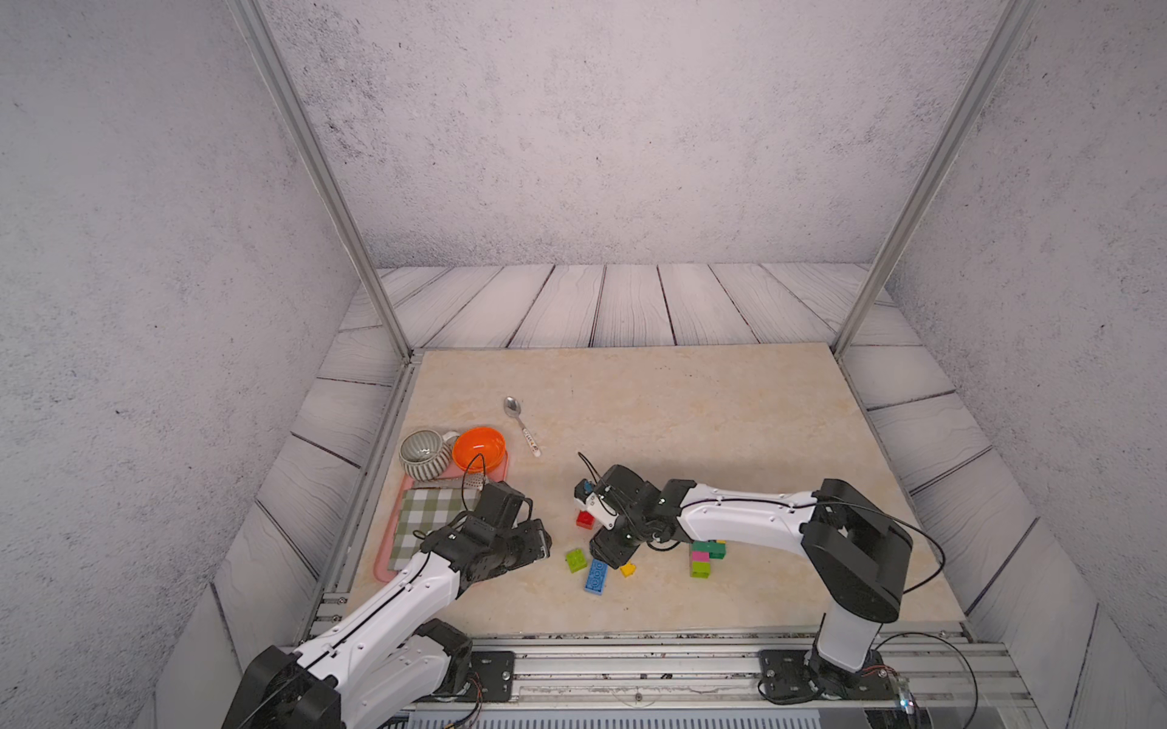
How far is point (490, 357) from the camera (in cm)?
123.9
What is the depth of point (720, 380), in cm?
117.1
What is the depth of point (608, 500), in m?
0.71
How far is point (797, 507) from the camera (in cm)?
51.0
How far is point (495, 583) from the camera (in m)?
0.85
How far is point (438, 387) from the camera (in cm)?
116.2
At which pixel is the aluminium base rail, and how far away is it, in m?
(639, 664), 0.769 m
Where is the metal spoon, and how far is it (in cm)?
(512, 404), 109.5 cm
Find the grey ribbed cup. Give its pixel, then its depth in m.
(425, 455), 1.018 m
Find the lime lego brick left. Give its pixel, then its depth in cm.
(577, 560), 85.9 cm
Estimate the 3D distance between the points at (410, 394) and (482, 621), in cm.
58.8
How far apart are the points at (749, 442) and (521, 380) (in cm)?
57.7
